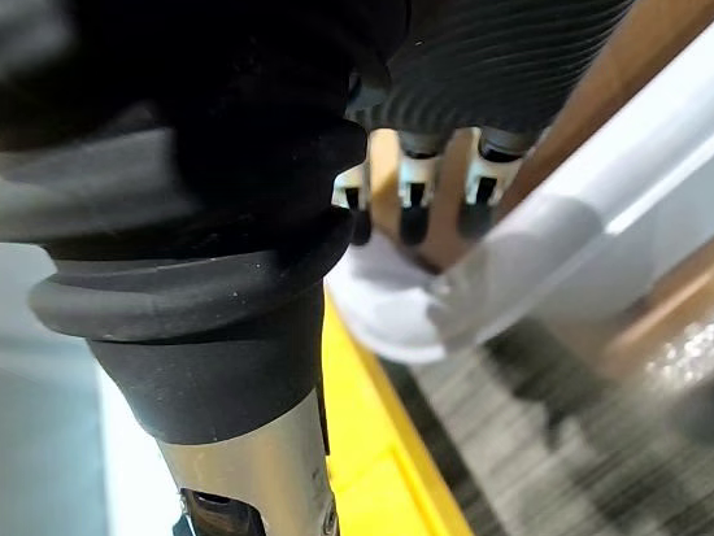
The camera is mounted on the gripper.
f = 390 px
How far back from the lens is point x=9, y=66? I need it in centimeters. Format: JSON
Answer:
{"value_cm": 4.0}
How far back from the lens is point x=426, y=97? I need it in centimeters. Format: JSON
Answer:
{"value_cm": 9.3}
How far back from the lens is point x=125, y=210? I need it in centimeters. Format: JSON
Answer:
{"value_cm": 5.0}
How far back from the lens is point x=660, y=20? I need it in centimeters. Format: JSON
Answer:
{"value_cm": 15.3}
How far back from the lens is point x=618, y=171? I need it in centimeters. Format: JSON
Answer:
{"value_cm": 13.1}
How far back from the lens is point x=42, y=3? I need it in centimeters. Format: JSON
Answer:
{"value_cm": 3.8}
